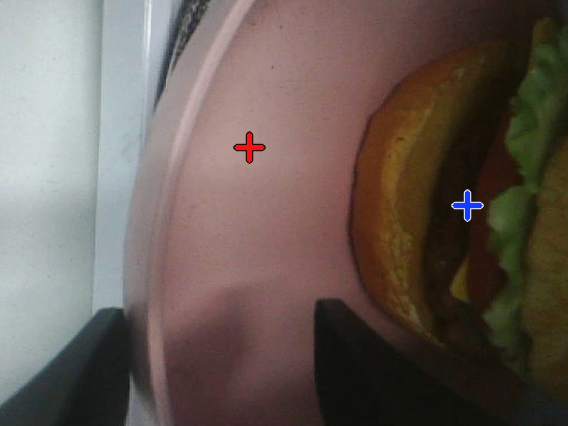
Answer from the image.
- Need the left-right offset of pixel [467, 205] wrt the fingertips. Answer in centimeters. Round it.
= 7 to the right
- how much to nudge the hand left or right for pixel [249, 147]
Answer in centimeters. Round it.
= 1 to the right
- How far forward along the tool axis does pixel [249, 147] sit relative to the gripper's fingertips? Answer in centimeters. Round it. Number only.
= 4
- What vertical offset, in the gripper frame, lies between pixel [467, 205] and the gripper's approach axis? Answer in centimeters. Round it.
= 1 up
